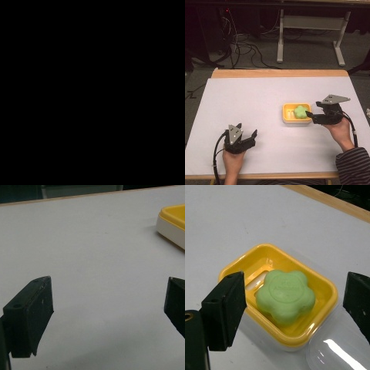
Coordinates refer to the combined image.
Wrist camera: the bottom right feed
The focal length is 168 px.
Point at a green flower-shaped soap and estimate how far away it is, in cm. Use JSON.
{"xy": [285, 295], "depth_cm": 17.4}
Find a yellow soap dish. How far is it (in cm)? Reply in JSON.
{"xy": [244, 264], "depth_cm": 22.4}
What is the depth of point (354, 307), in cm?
8.8
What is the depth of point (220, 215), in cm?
33.6
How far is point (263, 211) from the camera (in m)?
0.35
